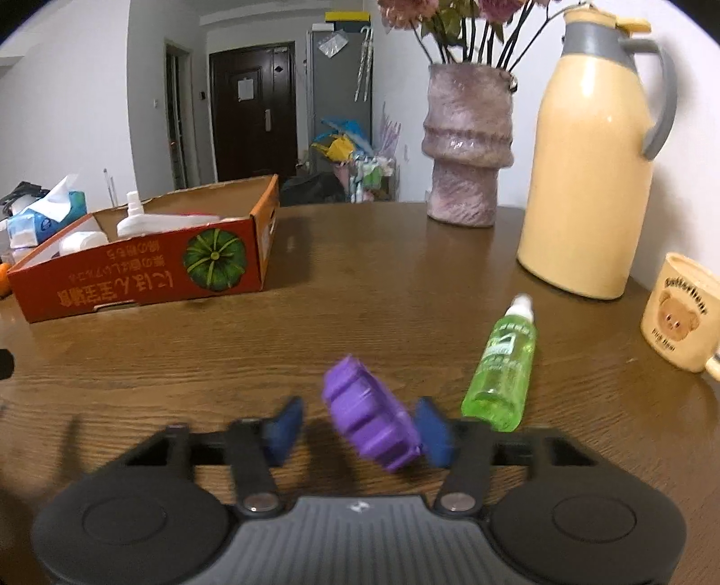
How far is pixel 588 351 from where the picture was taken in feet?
0.721

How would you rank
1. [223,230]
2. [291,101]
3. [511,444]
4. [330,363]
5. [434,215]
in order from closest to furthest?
[511,444] → [330,363] → [223,230] → [434,215] → [291,101]

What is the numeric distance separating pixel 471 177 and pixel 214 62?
15.475 feet

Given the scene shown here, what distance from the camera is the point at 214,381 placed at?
0.197 metres

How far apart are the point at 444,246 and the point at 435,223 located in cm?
9.4

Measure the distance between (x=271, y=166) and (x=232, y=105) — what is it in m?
1.074

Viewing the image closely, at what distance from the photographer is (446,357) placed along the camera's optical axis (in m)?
0.219

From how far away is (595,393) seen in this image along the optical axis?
0.183 m

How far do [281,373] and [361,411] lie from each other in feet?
0.363

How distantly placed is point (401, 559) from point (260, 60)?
4897mm

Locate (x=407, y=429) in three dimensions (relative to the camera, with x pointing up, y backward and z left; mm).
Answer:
(-38, -117, -17)

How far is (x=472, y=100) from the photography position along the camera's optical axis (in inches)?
13.40

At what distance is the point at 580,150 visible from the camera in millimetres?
226

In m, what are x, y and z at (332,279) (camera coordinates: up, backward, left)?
(0.042, -0.312, 0.027)

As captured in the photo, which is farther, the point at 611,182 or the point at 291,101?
the point at 291,101

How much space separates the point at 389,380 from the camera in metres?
0.201

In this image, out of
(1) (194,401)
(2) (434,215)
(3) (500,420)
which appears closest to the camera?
(3) (500,420)

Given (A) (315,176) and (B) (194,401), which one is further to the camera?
(A) (315,176)

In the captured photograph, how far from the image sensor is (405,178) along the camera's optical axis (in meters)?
1.692

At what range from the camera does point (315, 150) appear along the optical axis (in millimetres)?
2561

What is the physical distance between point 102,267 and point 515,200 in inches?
32.58

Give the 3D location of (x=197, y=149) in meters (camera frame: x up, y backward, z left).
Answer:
(2.100, -3.278, 1.967)

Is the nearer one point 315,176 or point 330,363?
point 330,363
